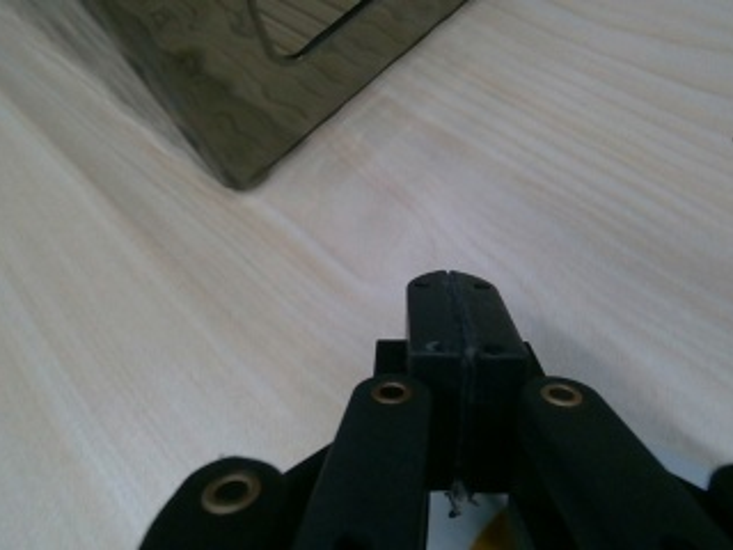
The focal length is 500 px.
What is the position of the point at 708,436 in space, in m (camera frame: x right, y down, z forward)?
(0.082, 0.039, 0.114)

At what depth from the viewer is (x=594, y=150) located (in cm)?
15.8

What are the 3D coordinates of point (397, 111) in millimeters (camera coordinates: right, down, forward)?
(12, -61, 184)

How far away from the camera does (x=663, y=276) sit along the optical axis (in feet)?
0.44

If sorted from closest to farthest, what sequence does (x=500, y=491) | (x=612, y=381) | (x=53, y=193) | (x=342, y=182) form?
(x=500, y=491) → (x=612, y=381) → (x=342, y=182) → (x=53, y=193)

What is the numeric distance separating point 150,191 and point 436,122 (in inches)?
4.31

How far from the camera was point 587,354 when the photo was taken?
0.423 ft

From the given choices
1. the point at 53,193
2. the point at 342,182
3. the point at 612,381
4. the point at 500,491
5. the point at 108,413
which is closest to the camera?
the point at 500,491

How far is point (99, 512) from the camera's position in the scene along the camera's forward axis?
13.9cm

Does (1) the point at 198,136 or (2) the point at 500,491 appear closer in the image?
(2) the point at 500,491

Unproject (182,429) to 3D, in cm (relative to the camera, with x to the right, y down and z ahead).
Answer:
(-5.2, 4.4, 14.5)

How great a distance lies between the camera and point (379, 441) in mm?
61

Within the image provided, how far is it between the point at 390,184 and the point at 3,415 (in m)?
0.14

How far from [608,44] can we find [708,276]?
3.83 inches

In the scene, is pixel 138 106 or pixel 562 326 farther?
pixel 138 106

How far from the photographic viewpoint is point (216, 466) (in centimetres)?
6.1

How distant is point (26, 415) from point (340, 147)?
0.433ft

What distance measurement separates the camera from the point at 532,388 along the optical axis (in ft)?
0.23

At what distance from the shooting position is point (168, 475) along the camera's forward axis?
0.458 feet

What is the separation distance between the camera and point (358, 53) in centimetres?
17.6

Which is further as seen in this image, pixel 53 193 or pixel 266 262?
pixel 53 193

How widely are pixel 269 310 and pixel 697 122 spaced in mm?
150

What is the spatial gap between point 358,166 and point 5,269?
0.13 metres
